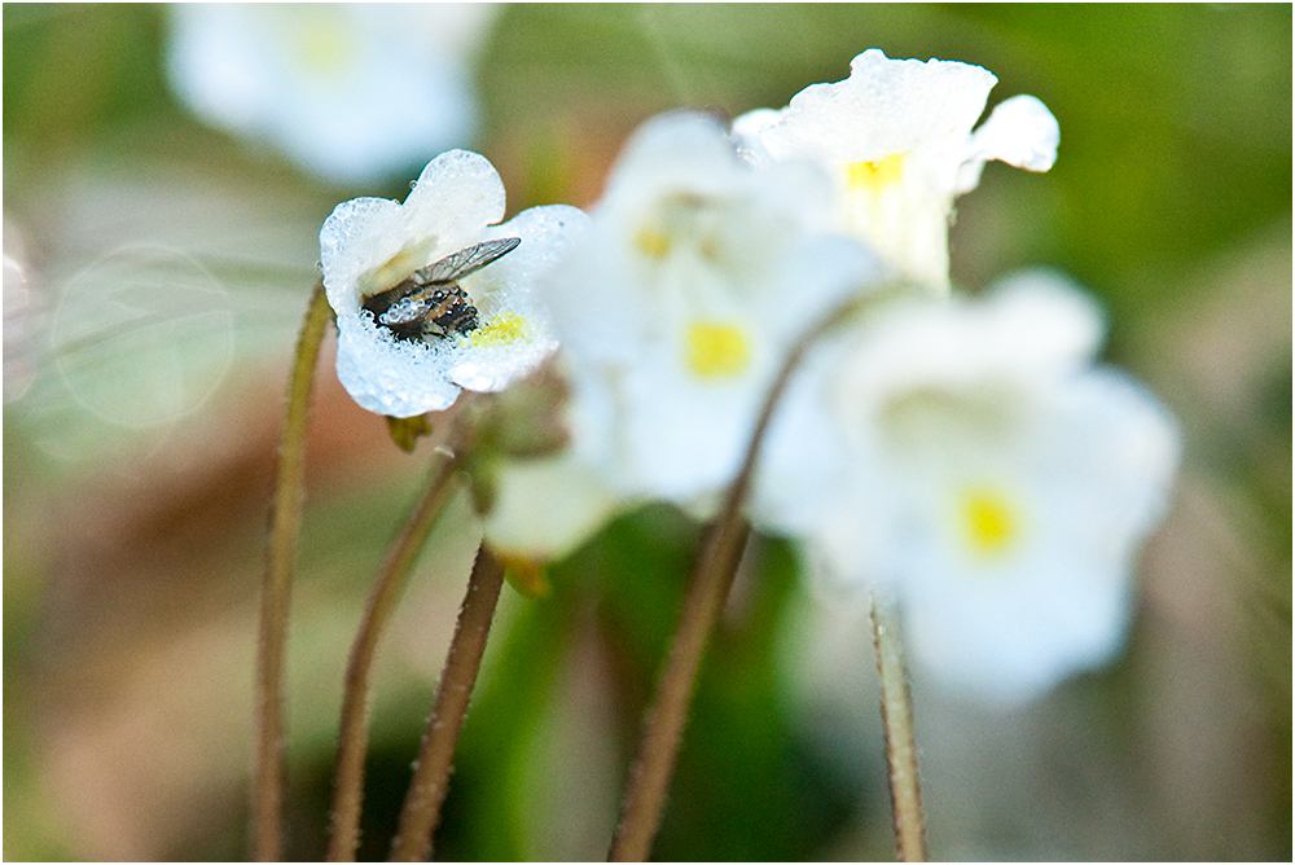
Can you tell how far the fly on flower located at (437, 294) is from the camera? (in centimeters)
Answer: 6.4 cm.
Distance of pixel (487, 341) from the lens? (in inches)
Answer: 2.5 in.
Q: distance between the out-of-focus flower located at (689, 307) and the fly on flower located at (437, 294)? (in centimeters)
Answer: 0.9 cm.
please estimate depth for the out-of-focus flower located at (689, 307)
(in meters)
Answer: 0.066 m.
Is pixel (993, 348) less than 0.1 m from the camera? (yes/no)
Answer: Yes.
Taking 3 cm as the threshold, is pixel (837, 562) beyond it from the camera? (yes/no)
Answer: Yes.
